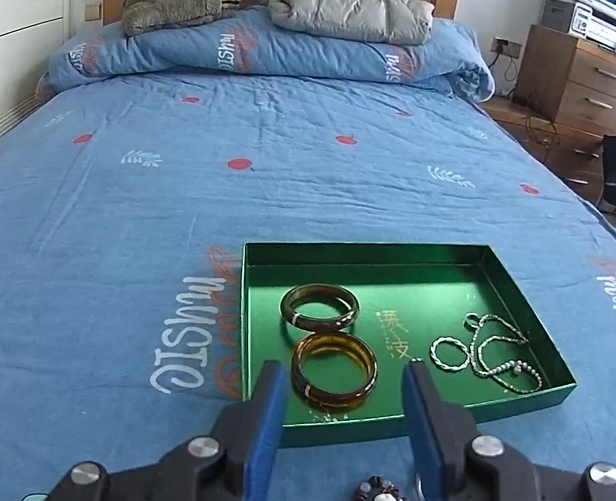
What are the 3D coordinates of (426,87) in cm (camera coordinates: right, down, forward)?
(40.6, -57.6, 129.6)

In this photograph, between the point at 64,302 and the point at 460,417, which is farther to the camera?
the point at 64,302

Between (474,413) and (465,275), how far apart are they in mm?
212

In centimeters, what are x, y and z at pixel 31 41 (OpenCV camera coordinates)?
(-113.5, -84.0, 118.3)

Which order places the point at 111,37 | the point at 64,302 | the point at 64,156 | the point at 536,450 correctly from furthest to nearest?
the point at 111,37 > the point at 64,156 > the point at 64,302 > the point at 536,450

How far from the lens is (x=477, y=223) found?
22.99 inches

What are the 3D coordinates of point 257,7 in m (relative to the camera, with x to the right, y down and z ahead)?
(-0.201, -0.872, 1.259)

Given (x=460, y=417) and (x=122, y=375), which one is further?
(x=122, y=375)

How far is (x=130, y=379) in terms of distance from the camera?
0.316 metres

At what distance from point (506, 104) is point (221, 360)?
177.9 centimetres

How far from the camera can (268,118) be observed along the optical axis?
2.836ft

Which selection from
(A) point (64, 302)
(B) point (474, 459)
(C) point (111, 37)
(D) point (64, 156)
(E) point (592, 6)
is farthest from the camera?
(E) point (592, 6)

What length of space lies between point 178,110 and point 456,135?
26.83 inches

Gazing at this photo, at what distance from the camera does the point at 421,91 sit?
127.1 cm

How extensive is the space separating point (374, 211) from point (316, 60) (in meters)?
0.827

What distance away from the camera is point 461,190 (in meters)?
0.680

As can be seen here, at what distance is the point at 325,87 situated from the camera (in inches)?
45.06

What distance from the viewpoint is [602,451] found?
26.9 cm

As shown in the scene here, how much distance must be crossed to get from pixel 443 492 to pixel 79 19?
2.111m

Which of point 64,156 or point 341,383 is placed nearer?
point 341,383

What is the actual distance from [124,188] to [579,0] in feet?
6.262

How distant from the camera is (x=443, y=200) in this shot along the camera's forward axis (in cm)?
63.3

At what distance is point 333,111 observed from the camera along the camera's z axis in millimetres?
957
